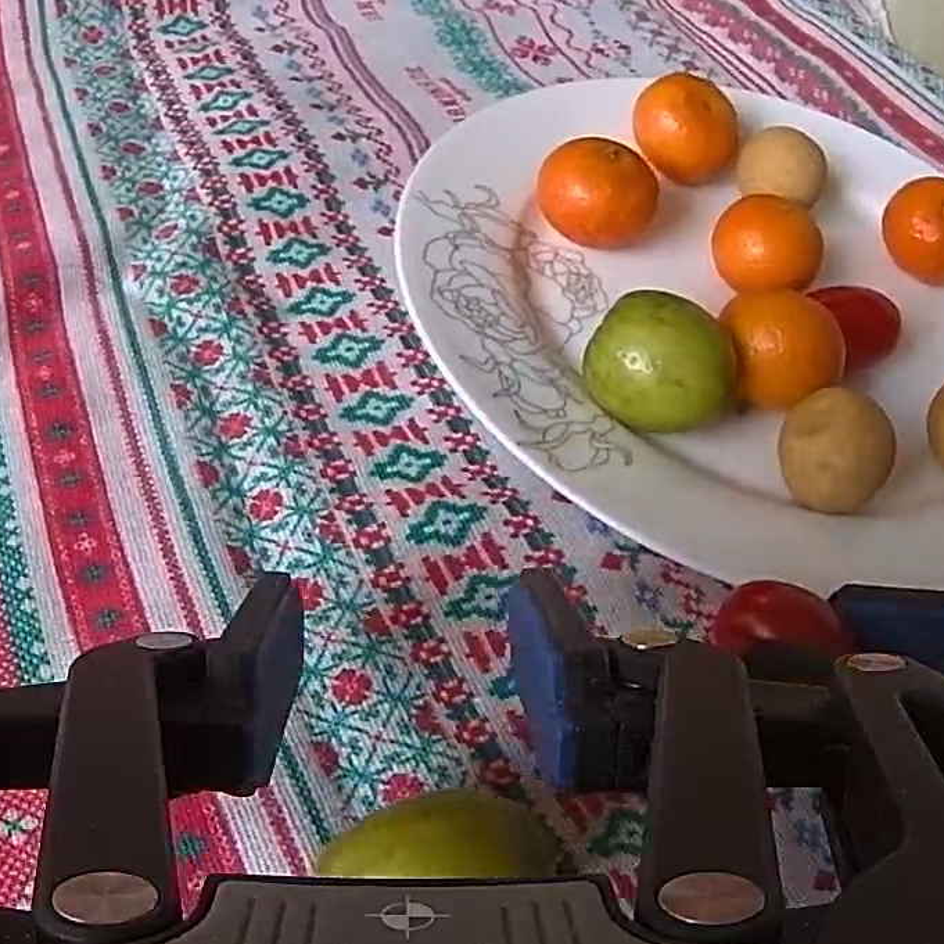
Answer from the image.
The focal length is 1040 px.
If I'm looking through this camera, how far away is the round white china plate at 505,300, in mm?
Seen from the camera, the round white china plate at 505,300 lies at a depth of 244 mm.
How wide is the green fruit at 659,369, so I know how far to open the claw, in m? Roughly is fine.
The breadth of the green fruit at 659,369 is about 0.03 m.
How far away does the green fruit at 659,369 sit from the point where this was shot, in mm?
The camera sees the green fruit at 659,369 at a depth of 209 mm.
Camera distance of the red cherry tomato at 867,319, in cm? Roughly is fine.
The red cherry tomato at 867,319 has a depth from the camera of 24 cm.
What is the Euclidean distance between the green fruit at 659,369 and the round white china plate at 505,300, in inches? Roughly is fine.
The estimated distance from the round white china plate at 505,300 to the green fruit at 659,369 is 2 in.
